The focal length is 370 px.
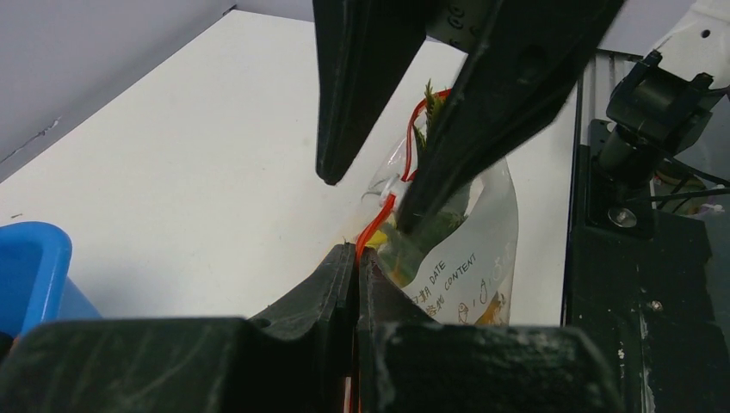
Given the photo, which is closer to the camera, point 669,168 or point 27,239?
point 27,239

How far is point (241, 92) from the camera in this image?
607 mm

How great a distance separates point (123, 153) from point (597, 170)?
0.636 meters

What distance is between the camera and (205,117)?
0.568 m

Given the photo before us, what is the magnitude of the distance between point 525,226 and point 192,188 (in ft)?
1.351

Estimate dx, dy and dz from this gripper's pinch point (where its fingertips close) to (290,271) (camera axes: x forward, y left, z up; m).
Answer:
(0.249, 0.080, -0.048)

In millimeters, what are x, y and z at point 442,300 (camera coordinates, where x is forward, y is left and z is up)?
(160, -31, -39)

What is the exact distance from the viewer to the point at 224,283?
0.391 m

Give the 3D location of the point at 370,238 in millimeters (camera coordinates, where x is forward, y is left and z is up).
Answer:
(139, 0, -10)

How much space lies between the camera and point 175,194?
47.1 centimetres

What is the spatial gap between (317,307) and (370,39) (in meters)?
0.084

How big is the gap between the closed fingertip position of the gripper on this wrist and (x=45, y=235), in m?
0.277

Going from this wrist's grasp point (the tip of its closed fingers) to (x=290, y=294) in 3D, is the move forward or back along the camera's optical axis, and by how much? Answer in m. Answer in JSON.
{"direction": "back", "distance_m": 0.056}

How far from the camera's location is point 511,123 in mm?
110

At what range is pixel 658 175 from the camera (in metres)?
0.467

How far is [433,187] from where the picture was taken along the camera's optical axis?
0.127 metres

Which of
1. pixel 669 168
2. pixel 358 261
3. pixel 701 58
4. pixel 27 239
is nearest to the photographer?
pixel 358 261

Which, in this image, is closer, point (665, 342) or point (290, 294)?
point (290, 294)

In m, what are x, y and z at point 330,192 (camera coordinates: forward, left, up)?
(0.467, 0.049, 0.023)

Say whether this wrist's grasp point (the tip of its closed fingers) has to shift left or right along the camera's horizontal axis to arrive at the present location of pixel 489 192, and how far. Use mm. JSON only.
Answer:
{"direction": "right", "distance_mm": 59}

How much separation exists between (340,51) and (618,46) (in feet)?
2.370

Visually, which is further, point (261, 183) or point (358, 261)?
point (261, 183)

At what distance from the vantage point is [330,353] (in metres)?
0.069

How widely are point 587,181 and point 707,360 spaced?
0.217m

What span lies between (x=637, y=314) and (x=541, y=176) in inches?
7.55

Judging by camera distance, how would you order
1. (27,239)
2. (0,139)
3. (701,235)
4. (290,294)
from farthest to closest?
(0,139) > (701,235) > (27,239) > (290,294)

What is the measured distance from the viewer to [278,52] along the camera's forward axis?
2.233ft
